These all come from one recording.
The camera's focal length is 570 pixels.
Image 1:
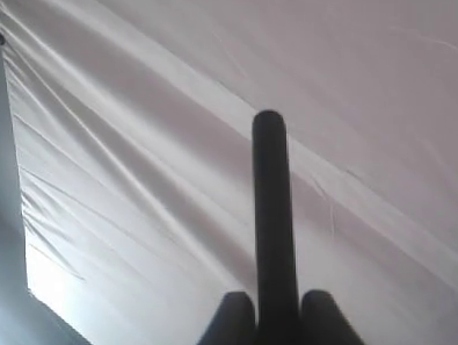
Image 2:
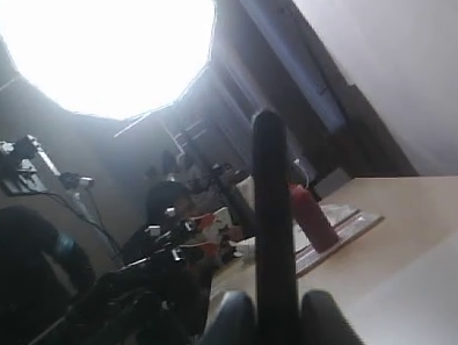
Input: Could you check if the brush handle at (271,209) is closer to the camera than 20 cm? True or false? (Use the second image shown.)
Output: True.
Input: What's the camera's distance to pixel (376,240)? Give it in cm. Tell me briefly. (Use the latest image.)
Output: The picture puts pixel (376,240) at a depth of 122.0 cm.
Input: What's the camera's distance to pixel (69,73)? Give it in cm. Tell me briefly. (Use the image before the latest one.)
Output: Pixel (69,73) sits 102.1 cm from the camera.
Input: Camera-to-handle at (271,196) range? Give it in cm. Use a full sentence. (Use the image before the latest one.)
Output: Measured from the camera, the handle at (271,196) is 12.9 cm away.
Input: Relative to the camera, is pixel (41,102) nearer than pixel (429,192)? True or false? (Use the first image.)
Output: False.
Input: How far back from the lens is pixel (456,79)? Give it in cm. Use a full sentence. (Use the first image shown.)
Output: As far as I can tell, pixel (456,79) is 55.6 cm from the camera.
